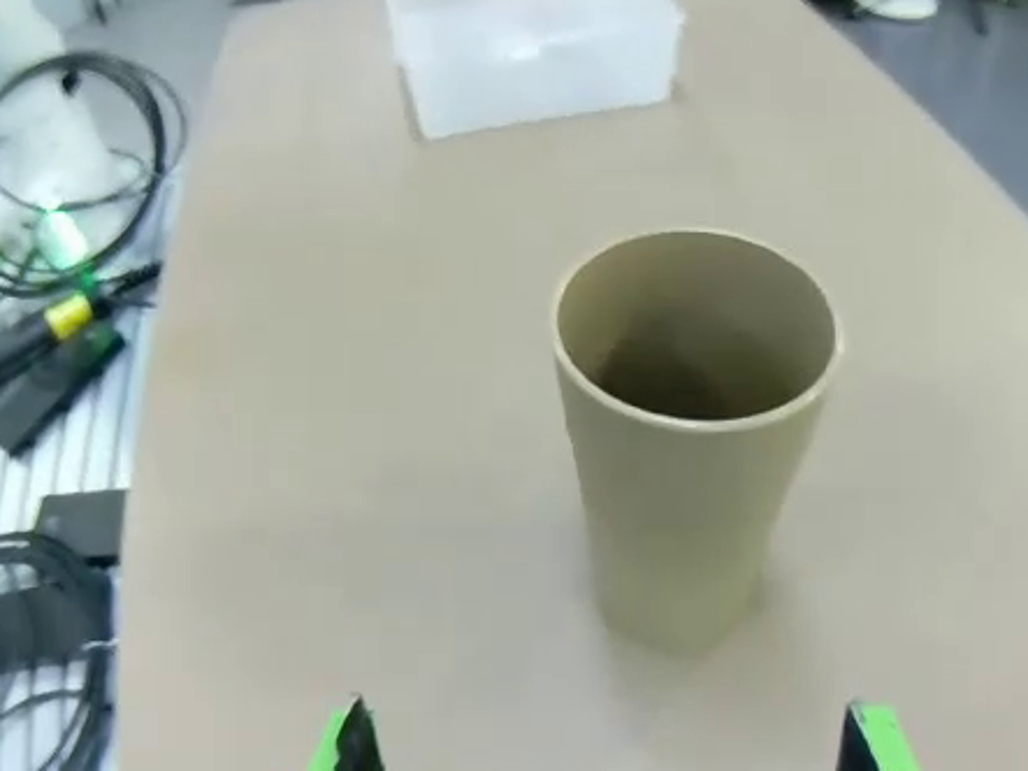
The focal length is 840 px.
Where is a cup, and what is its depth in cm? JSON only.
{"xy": [692, 335], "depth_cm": 29.7}
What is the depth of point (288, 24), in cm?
74.3
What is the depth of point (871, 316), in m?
0.47
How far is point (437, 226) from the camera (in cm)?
51.7
